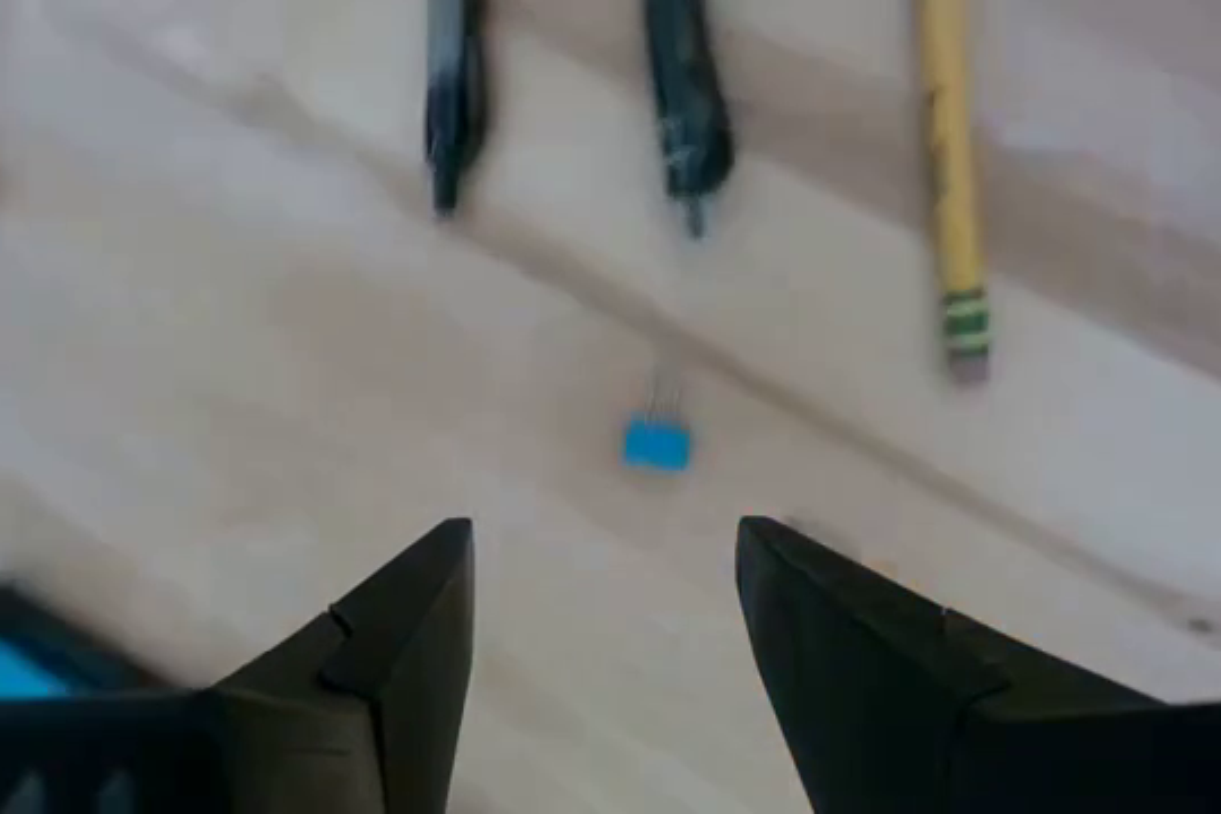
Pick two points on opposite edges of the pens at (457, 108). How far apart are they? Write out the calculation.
Real size ≈ 1.5 cm
Opposite edges: (426, 108), (487, 108)
Size in pixels = 487 - 426 = 61 px
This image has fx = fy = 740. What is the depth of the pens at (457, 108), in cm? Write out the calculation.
Distance from the camera = focal length × real size / size in pixels = 740 × 1.5 / 61 = 18.2 cm
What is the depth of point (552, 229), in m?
0.177
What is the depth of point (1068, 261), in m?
0.147
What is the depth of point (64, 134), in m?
0.214
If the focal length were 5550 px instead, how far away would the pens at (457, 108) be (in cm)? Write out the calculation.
Distance from the camera = focal length × real size / size in pixels = 5550 × 1.5 / 61 = 136.5 cm
